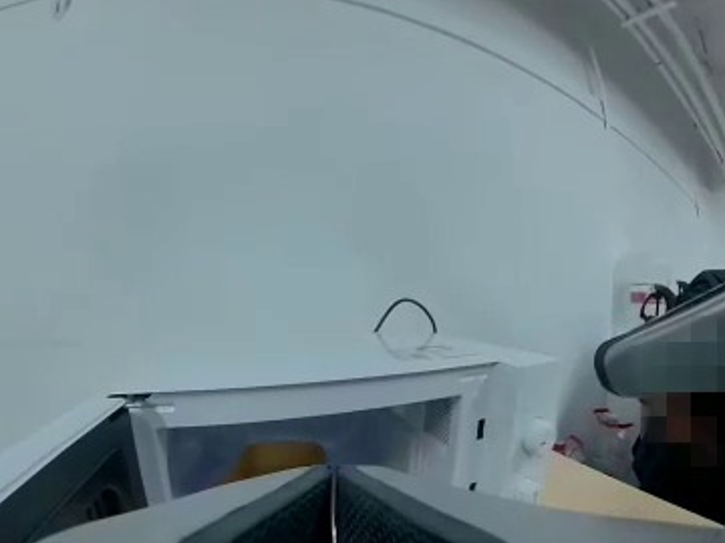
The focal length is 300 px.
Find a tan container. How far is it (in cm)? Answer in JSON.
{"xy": [274, 459], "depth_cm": 40.0}
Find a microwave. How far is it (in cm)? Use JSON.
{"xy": [339, 395], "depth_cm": 23.6}
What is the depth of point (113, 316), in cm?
64.0
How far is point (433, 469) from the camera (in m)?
0.317
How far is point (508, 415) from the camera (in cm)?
26.4
